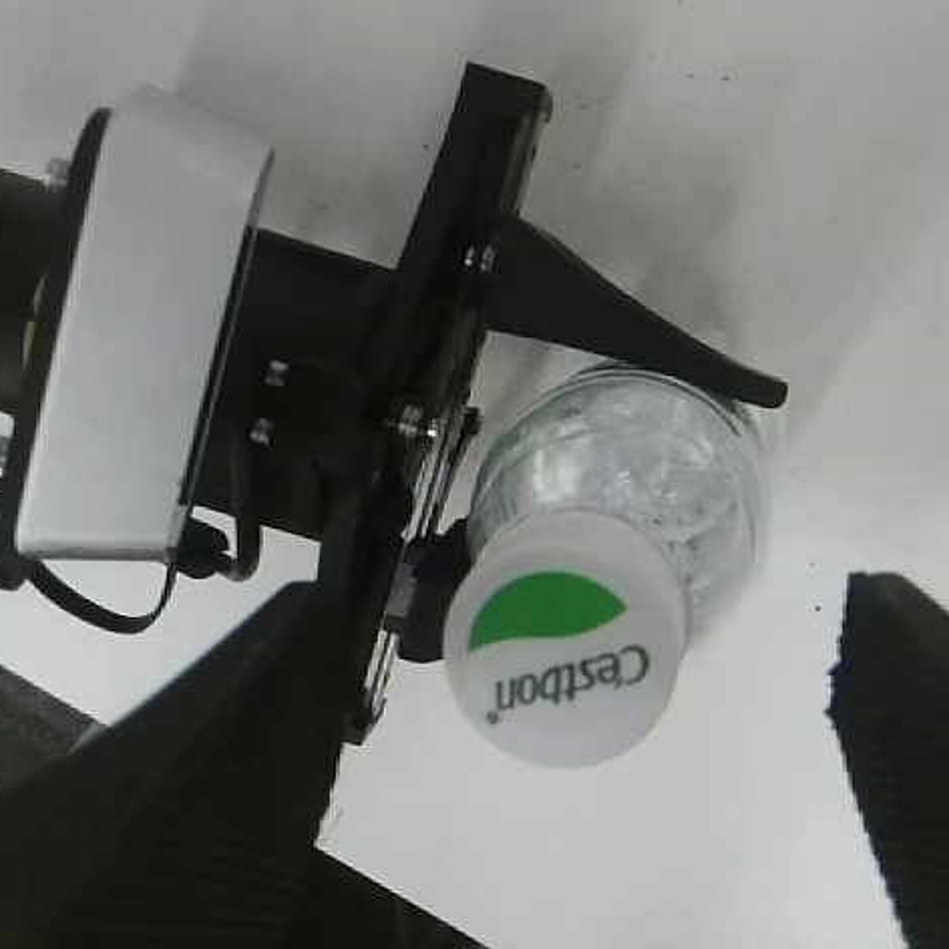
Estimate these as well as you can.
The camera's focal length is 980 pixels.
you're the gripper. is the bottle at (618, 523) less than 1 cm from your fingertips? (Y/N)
N
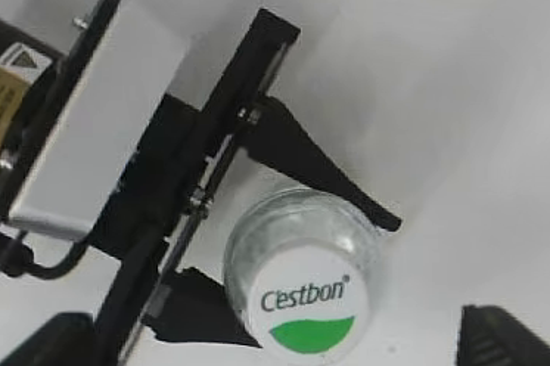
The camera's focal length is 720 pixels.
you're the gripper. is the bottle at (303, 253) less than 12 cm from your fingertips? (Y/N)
Y
